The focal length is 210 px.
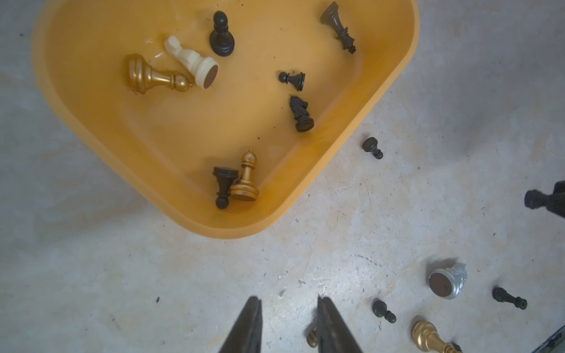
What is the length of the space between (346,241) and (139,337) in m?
0.195

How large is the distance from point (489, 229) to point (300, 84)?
0.979 feet

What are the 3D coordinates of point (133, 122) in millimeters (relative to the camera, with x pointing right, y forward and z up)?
(-118, 169, 40)

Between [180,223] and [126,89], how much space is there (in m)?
0.118

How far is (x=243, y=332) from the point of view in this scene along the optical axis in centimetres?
7.1

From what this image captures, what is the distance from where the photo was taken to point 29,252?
0.495 feet

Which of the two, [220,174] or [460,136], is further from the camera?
[460,136]

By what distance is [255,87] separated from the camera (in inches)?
7.85

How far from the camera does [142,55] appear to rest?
0.167 metres

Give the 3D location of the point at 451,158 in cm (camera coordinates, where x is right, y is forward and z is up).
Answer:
(20.8, 26.5, 2.1)

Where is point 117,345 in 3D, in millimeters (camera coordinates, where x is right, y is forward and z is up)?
(-127, 162, -121)

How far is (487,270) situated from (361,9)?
32.7 centimetres

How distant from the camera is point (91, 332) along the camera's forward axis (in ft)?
0.518

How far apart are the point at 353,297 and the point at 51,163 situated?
28.0 cm

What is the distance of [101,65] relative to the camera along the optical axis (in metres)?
0.144

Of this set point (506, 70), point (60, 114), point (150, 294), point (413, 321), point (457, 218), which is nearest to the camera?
point (60, 114)

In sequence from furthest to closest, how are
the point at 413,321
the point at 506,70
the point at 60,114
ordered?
1. the point at 506,70
2. the point at 413,321
3. the point at 60,114

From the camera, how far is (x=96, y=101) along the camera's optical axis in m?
0.144

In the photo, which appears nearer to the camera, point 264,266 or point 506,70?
point 264,266

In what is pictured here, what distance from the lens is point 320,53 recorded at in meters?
0.219

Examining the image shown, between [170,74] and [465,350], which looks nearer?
[170,74]

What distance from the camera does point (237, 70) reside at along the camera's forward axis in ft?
0.641

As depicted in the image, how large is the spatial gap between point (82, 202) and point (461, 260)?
39.1cm
